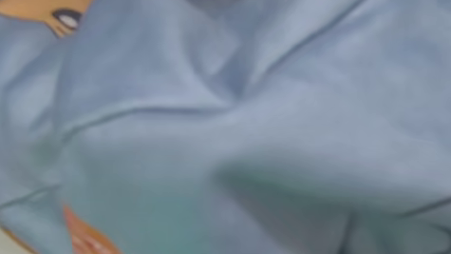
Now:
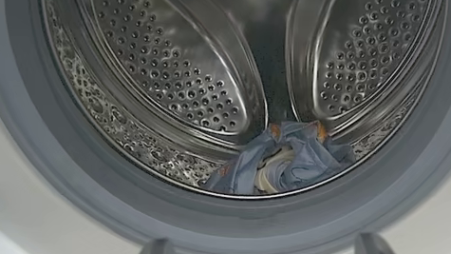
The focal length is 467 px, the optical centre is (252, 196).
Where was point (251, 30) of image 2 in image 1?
out of view
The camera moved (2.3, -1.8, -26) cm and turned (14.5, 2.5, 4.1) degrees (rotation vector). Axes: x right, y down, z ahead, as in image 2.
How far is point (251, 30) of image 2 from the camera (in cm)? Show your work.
Match in image 1: out of view, so can't triangulate
Depth ~ 61.5 cm
